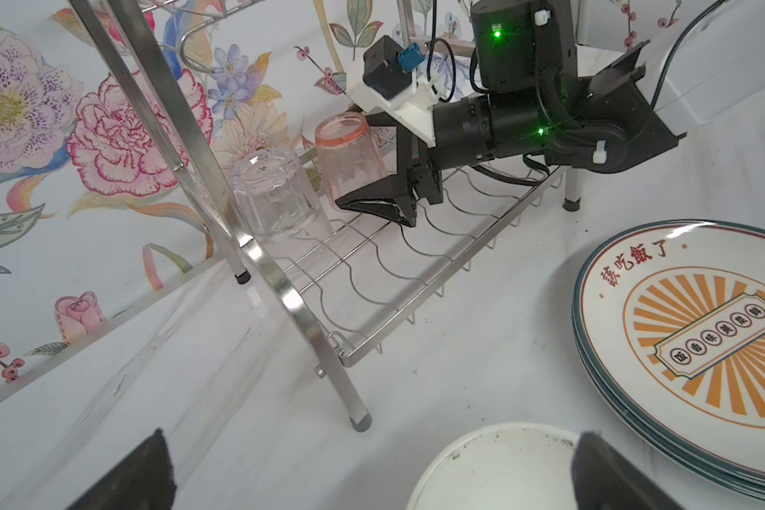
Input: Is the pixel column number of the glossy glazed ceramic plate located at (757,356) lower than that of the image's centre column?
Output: no
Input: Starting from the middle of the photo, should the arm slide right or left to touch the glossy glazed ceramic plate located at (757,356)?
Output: right
